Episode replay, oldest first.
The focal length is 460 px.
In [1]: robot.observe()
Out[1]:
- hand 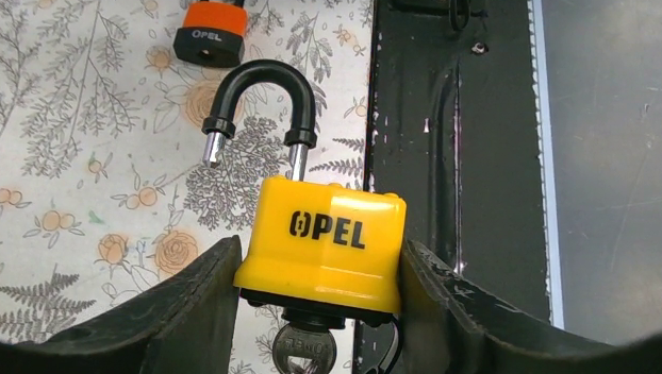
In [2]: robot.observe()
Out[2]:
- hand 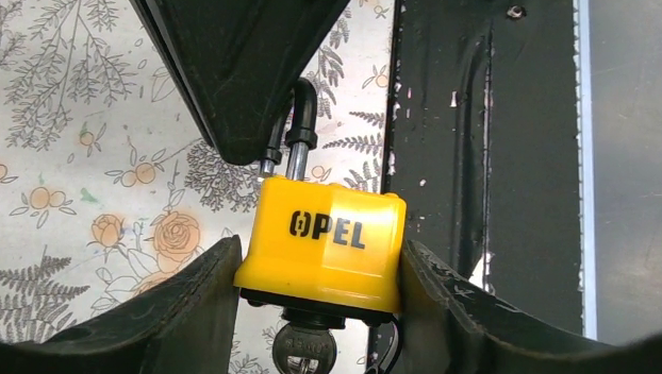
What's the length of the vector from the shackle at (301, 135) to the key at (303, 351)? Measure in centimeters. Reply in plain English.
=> Around 6.6 cm, point to point.
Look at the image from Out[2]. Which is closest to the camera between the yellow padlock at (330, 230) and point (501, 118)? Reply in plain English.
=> The nearer one is the yellow padlock at (330, 230).
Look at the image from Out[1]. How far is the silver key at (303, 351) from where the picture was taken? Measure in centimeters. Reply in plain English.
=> Maybe 13.2 cm.
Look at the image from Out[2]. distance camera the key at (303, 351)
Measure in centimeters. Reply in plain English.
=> Roughly 13.3 cm from the viewpoint.
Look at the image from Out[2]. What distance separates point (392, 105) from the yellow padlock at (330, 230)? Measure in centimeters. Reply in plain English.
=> Straight line: 17.7 cm.
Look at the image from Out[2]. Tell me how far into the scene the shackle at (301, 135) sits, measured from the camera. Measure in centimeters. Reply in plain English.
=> Looks like 14.8 cm.
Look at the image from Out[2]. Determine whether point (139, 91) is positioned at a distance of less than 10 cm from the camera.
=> Nope
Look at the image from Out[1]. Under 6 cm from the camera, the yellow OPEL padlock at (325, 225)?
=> Nope
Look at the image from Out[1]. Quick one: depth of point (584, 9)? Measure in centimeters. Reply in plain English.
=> It's roughly 36.7 cm from the lens.
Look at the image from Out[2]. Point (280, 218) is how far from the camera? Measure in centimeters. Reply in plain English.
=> Looks like 13.1 cm.
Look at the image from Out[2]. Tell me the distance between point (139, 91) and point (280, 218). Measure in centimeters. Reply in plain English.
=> That's roughly 19.5 cm.
